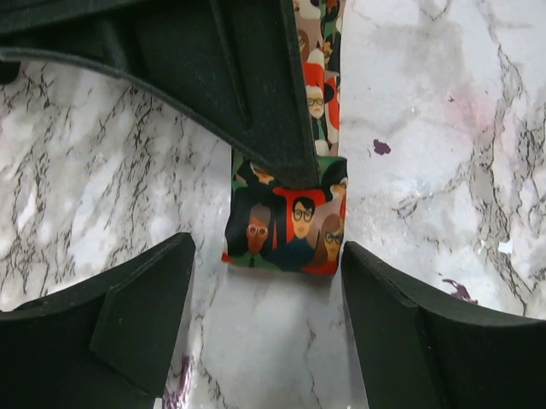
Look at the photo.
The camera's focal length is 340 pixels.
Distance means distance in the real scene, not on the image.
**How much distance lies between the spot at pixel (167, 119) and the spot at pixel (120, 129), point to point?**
0.024 meters

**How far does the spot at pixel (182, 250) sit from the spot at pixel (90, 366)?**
0.069 meters

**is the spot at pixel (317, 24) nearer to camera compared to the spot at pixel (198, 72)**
no

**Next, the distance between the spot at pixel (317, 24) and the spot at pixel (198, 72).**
0.083 meters

